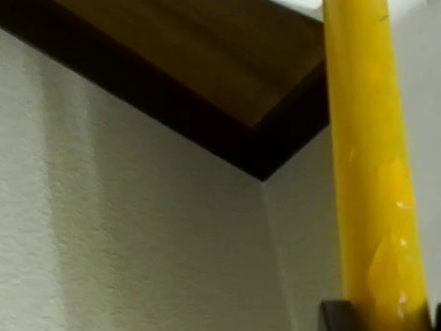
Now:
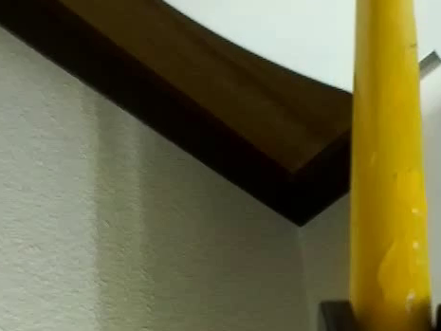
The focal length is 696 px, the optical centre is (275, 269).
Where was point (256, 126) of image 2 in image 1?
[209, 80]
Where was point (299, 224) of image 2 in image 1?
[261, 179]
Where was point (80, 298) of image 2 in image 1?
[37, 260]
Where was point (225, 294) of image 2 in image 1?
[190, 252]
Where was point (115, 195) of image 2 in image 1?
[66, 155]
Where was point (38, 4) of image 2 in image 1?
out of view
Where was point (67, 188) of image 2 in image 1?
[15, 148]
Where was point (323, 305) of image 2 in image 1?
on the gripper
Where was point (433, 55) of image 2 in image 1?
out of view
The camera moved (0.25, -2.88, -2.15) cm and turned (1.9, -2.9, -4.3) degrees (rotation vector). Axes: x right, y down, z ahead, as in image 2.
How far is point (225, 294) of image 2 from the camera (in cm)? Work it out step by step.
Same point in image 1: (190, 252)
Lens distortion: small
With the camera's turn undone = (190, 252) rotated by (-1.9, 2.9, 4.3) degrees = (226, 270)
Disparity in y = 270 − 294 = -24 px
Pixels from centre = 270 − 269 = 1 px
Depth = (focal length × move down − pixels from centre × move ahead) / disparity = (696 × (-2.88) − 1 × (-2.15)) / (-24) = (-2004.48 − (-2.15)) / (-24) = -2002.33 / (-24) = 83.4 cm
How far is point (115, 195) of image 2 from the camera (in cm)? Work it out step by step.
Same point in image 1: (66, 155)
Lens distortion: small
With the camera's turn undone = (66, 155) rotated by (-1.9, 2.9, 4.3) degrees = (113, 166)
Disparity in y = 166 − 195 = -29 px
Pixels from centre = 166 − 269 = -103 px
Depth = (focal length × move down − pixels from centre × move ahead) / disparity = (696 × (-2.88) − (-103) × (-2.15)) / (-29) = (-2004.48 − 221.45) / (-29) = -2225.93 / (-29) = 76.8 cm
